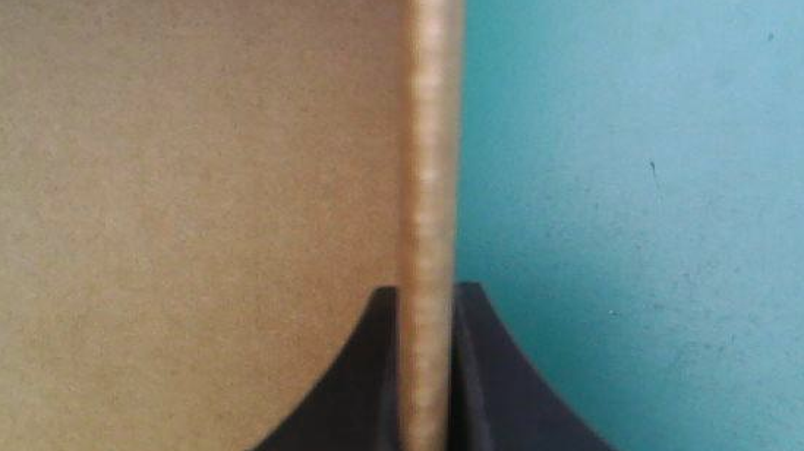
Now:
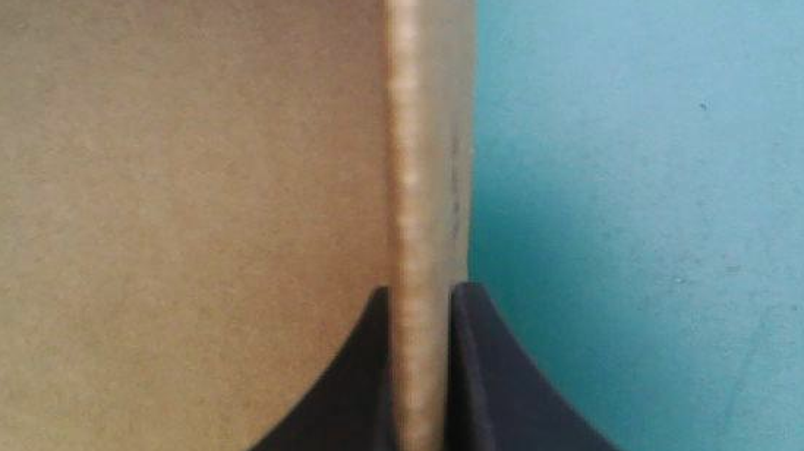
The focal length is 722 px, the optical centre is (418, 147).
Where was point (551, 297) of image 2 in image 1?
[503, 317]
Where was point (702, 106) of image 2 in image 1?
[653, 164]
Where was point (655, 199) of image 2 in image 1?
[603, 241]
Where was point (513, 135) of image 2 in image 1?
[490, 173]
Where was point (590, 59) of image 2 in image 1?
[563, 114]
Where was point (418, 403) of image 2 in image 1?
moved
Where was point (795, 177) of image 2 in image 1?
[725, 234]
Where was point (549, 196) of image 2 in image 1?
[514, 229]
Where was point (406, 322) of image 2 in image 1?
moved
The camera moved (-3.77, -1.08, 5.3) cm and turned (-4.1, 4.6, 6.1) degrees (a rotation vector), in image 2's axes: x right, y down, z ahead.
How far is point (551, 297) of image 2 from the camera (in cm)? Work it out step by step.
Match in image 1: (503, 317)
Lens distortion: small
Corrected for the turn = (503, 317) rotated by (4.1, -4.6, -6.1) degrees = (458, 256)
Shift in x = 458 - 551 = -93 px
Pixels from centre = 458 - 418 = 40 px
Depth = (focal length * move right - pixels from centre * move ahead) / shift = (722 * (-3.77) - 40 * 5.3) / (-93) = (-2721.94 - 212) / (-93) = -2933.94 / (-93) = 31.5 cm
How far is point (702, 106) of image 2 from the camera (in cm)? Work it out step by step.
Match in image 1: (653, 164)
Lens distortion: small
Corrected for the turn = (653, 164) rotated by (4.1, -4.6, -6.1) degrees = (589, 91)
Shift in x = 589 - 702 = -113 px
Pixels from centre = 589 - 418 = 171 px
Depth = (focal length * move right - pixels from centre * move ahead) / shift = (722 * (-3.77) - 171 * 5.3) / (-113) = (-2721.94 - 906.3) / (-113) = -3628.24 / (-113) = 32.1 cm
